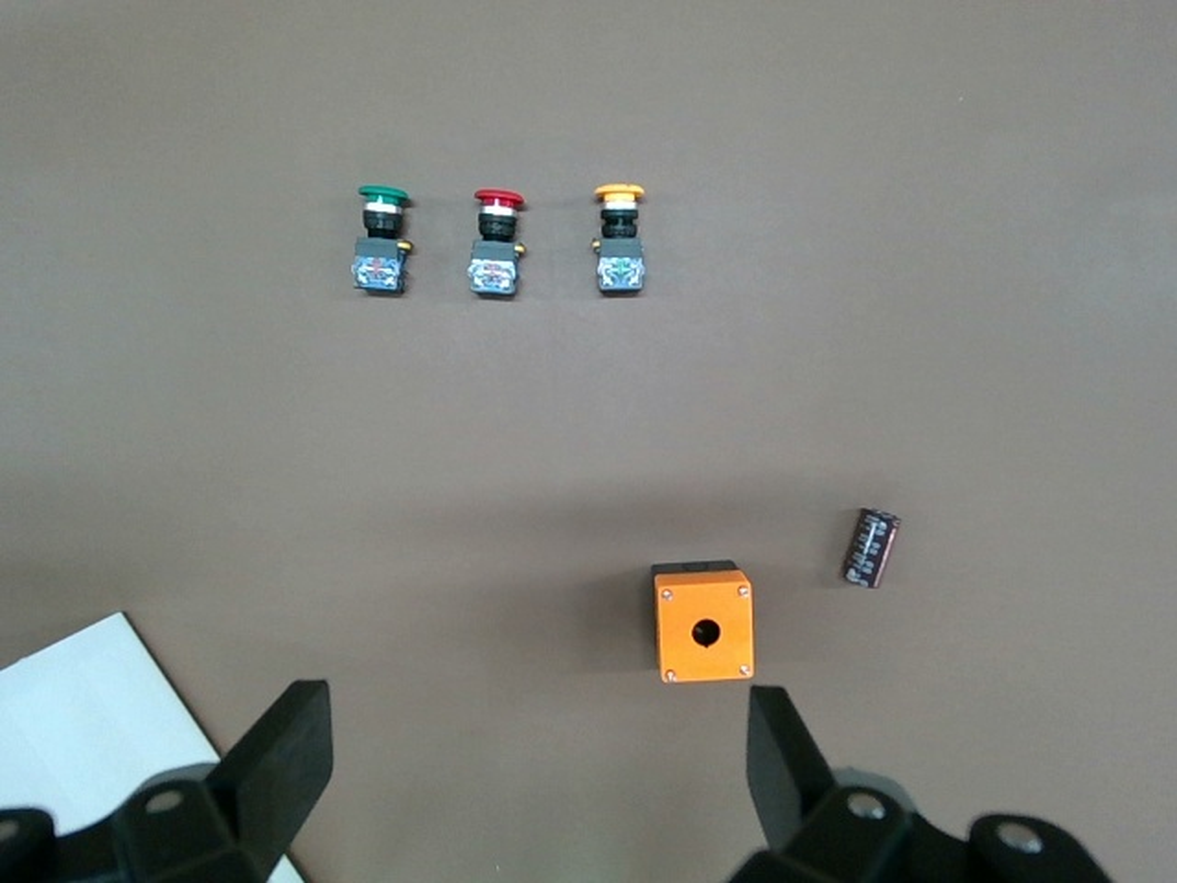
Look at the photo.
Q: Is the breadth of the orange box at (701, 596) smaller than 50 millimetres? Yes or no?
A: no
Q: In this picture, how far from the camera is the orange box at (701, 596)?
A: 549 millimetres
